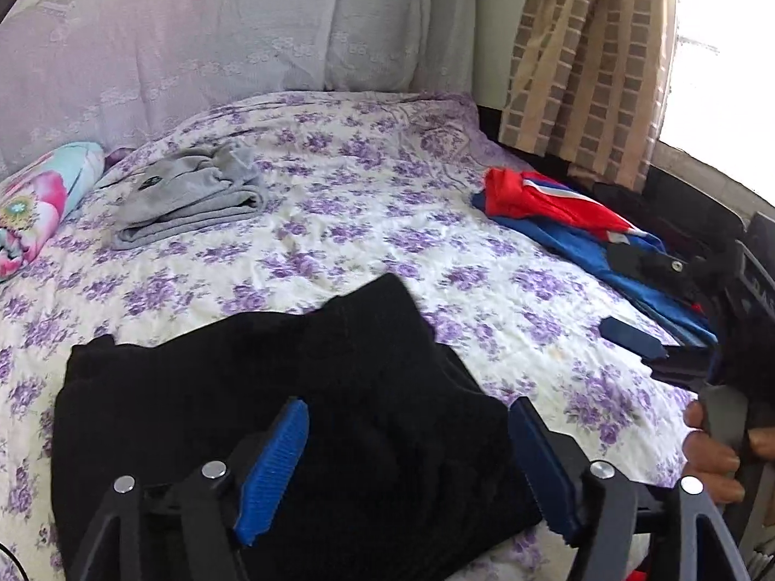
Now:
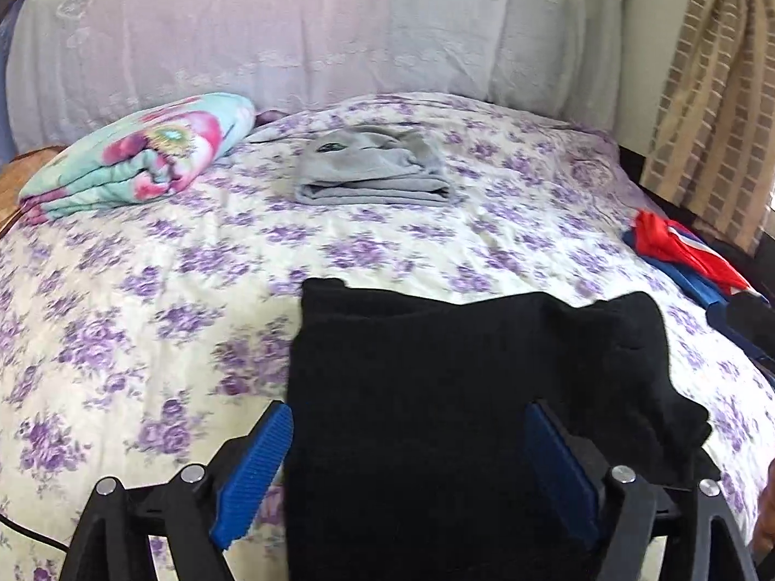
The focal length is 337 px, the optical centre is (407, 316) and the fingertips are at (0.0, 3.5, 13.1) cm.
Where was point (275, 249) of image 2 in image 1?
[89, 307]
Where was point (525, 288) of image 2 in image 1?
[309, 292]
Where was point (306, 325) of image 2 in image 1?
[62, 395]
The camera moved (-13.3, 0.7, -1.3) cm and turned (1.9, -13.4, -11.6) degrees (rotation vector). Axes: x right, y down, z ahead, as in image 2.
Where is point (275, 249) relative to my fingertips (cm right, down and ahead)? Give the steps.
In image 1: (89, 307)
Lens distortion: too large to triangulate
Estimated depth ≈ 32.4 cm
Right of the camera ≈ -13.6 cm
Down from the camera ≈ -6.9 cm
Offset = (right, down, depth) - fingertips = (-13.6, -6.9, 32.4) - (0.0, 3.5, 13.1) = (-13.6, -10.4, 19.3) cm
Between the fingers? no
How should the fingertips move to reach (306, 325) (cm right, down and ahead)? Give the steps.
In image 1: (62, 395)
Lens distortion: too large to triangulate
Estimated depth ≈ 18.8 cm
Right of the camera ≈ -5.8 cm
Down from the camera ≈ 0.5 cm
Offset = (right, down, depth) - fingertips = (-5.8, 0.5, 18.8) - (0.0, 3.5, 13.1) = (-5.8, -3.0, 5.7) cm
Between the fingers? no
